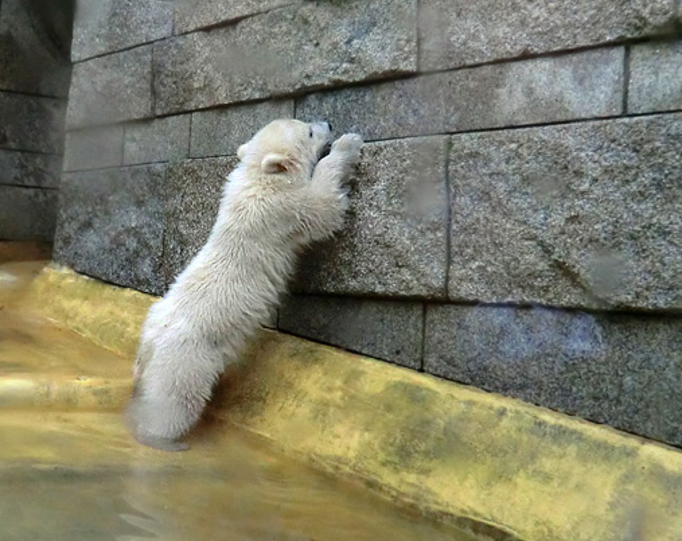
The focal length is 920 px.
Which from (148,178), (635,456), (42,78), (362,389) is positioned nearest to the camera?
(635,456)

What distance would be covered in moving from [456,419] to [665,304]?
2.85 feet

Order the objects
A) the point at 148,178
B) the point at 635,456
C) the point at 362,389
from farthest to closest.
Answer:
the point at 148,178
the point at 362,389
the point at 635,456

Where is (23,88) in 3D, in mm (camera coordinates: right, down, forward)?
(-2505, -1439, 7102)

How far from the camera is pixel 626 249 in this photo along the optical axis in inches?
118

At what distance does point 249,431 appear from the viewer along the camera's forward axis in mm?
4139

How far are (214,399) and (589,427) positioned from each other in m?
1.93

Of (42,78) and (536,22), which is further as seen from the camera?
(42,78)

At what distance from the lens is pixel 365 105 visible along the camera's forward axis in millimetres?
4008

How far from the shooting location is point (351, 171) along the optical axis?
3.98m

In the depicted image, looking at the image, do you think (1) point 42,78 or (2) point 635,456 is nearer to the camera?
(2) point 635,456

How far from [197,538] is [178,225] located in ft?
8.41

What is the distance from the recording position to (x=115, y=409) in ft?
14.1

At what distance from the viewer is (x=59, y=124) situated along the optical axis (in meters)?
7.32

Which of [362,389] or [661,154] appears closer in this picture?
[661,154]

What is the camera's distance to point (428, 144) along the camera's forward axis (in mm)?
3679

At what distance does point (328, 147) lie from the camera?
411 centimetres

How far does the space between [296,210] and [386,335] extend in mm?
670

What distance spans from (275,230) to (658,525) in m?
2.00

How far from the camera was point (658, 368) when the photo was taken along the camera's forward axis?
117 inches

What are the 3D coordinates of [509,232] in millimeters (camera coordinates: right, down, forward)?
(607, -139, 3366)

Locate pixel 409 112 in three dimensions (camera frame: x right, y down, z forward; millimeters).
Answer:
(281, -651, 3798)

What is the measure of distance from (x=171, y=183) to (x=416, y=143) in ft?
6.12
